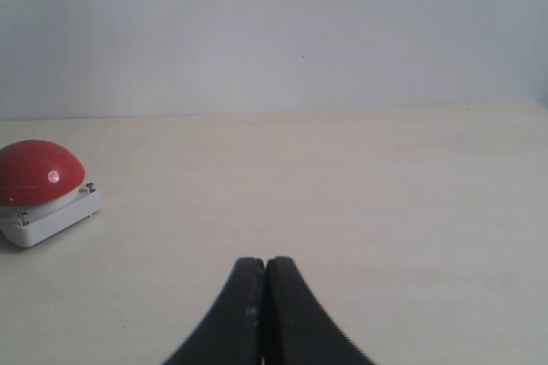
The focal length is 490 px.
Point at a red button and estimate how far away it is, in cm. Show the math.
Pixel: (28, 172)
Opposite edges: (6, 145), (54, 235)
Size in the image = sqrt((54 - 6)^2 + (235 - 145)^2) = 102 px
Real size ≈ 9.4 cm
Depth = focal length * real size / size in the image = 490 * 9.4 / 102 = 45.2 cm
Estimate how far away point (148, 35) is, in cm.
63.9
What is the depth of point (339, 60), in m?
0.669
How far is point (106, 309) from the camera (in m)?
0.379
